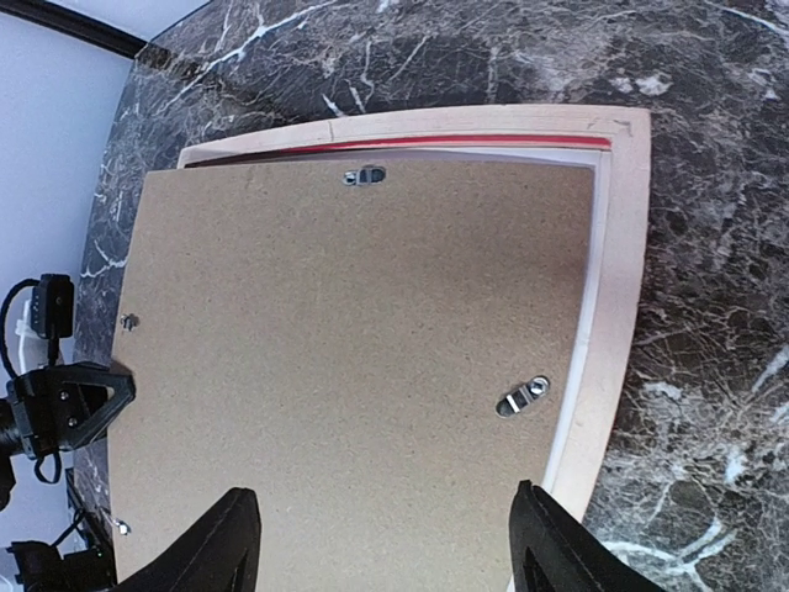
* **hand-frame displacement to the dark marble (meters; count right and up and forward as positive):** [0.124, -0.041, 0.016]
